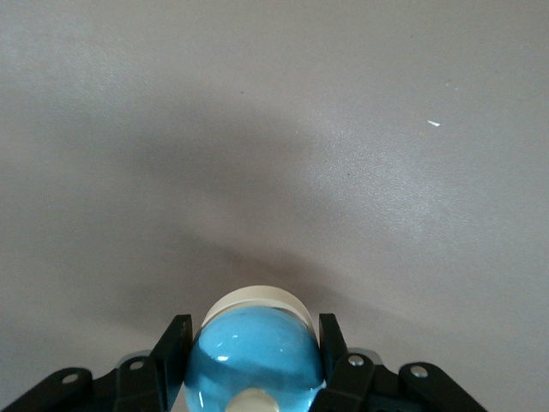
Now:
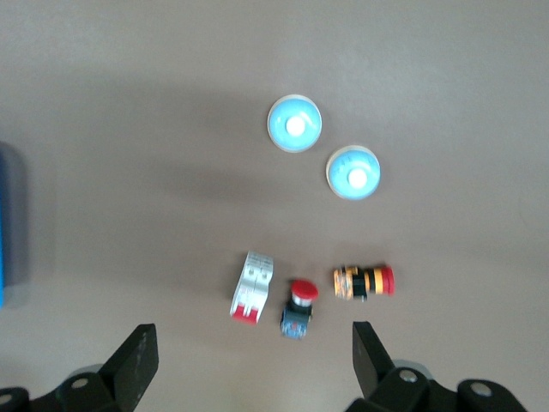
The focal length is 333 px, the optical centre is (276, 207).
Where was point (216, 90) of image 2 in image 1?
[127, 234]
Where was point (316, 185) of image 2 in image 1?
out of view
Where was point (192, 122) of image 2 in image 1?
[66, 281]
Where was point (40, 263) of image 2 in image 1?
out of view
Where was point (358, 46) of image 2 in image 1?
[430, 217]
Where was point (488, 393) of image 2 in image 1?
on the gripper
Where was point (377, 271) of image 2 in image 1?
out of view
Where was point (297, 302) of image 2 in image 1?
out of view
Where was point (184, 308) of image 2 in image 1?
out of view
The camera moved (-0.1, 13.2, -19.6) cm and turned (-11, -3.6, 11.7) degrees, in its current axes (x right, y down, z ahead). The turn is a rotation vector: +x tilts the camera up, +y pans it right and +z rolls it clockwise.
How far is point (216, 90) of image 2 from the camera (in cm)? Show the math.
In image 1: (127, 234)
Lens distortion: small
Corrected for the turn = (127, 234) rotated by (11, 3.6, -11.7) degrees = (154, 197)
Disparity in y = 197 - 90 = 107 px
Pixels from centre = 197 - 207 = -10 px
Depth = (focal length × move down - pixels from centre × move ahead) / disparity = (333 × 13.2 - (-10) × (-19.6)) / 107 = (4395.6 - 196) / 107 = 4199.6 / 107 = 39.2 cm
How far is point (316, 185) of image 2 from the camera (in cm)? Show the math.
In image 1: out of view, so can't triangulate
Estimated depth ≈ 42.0 cm
